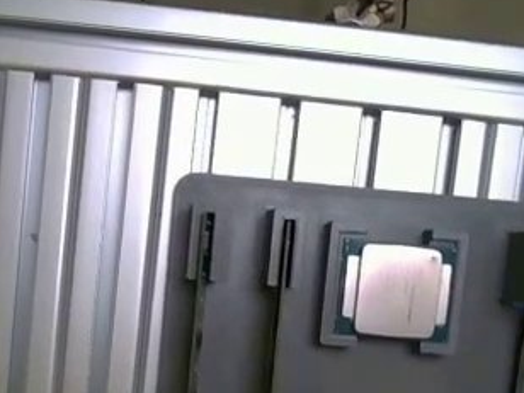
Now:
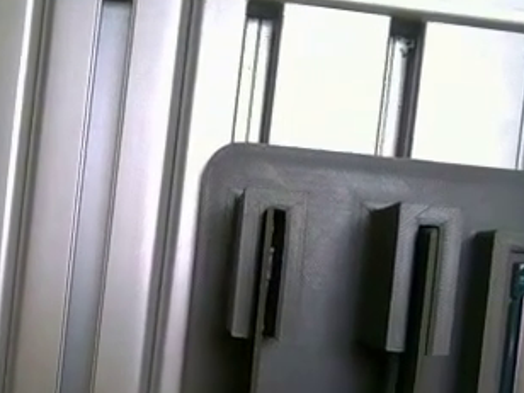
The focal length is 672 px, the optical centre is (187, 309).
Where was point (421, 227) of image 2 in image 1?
[285, 220]
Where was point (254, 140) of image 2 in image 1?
[204, 170]
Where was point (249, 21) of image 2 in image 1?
[200, 102]
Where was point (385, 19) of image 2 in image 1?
[277, 100]
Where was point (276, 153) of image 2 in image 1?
[214, 178]
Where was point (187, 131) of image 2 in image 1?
[165, 166]
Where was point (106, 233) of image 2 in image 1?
[120, 225]
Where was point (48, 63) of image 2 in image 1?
[86, 129]
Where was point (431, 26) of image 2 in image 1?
[303, 103]
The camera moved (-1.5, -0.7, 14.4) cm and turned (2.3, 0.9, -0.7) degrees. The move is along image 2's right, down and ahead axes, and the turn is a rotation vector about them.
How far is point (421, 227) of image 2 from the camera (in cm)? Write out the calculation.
In image 1: (285, 220)
Lens distortion: small
Corrected for the turn = (285, 220) rotated by (-2.3, -0.9, 0.7) degrees = (275, 249)
Disparity in x = 275 − 421 = -146 px
Pixels from centre = 275 − 187 = 88 px
Depth = (focal length × move right − pixels from centre × move ahead) / disparity = (672 × (-1.5) − 88 × 14.4) / (-146) = (-1008 − 1267.2) / (-146) = -2275.2 / (-146) = 15.6 cm
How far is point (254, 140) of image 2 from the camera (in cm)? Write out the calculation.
In image 1: (204, 170)
Lens distortion: small
Corrected for the turn = (204, 170) rotated by (-2.3, -0.9, 0.7) degrees = (195, 198)
Disparity in x = 195 − 254 = -59 px
Pixels from centre = 195 − 187 = 8 px
Depth = (focal length × move right − pixels from centre × move ahead) / disparity = (672 × (-1.5) − 8 × 14.4) / (-59) = (-1008 − 115.2) / (-59) = -1123.2 / (-59) = 19.0 cm
